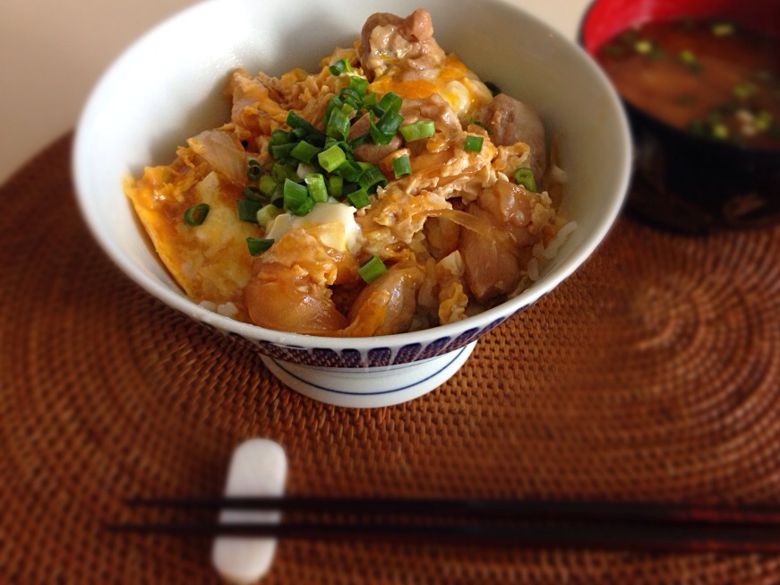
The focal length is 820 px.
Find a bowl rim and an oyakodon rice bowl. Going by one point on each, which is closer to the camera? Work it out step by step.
Bowl rim: at (354, 341), depth ≈ 19.6 cm
Oyakodon rice bowl: at (352, 175), depth ≈ 23.2 cm
Comparison: 19.6 < 23.2
Answer: bowl rim
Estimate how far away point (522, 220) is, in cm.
23.6
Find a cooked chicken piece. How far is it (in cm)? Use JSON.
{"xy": [517, 130], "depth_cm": 25.1}
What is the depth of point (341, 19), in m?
0.277
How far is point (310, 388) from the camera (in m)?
0.247
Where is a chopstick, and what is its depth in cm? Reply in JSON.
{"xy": [530, 523], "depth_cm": 21.8}
